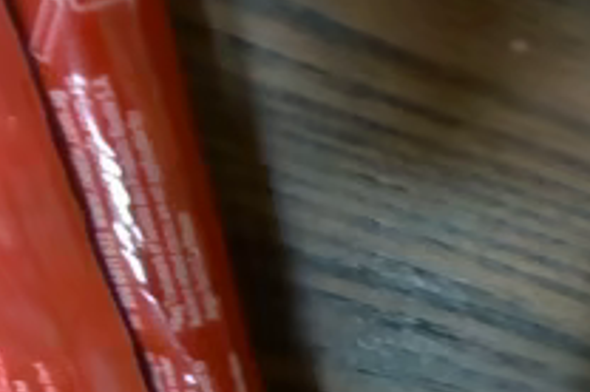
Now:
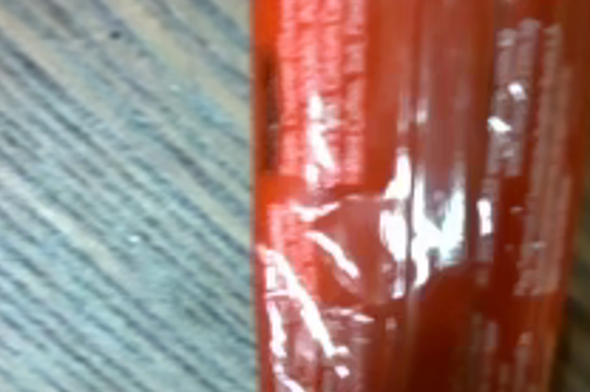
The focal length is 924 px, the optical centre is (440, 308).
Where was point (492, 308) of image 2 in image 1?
moved
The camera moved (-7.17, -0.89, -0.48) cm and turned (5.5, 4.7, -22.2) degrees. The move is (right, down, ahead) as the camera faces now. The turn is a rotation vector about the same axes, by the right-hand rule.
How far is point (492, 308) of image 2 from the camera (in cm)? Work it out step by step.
Same point in image 1: it moved, so can't triangulate
Depth by eye ≈ 8.0 cm
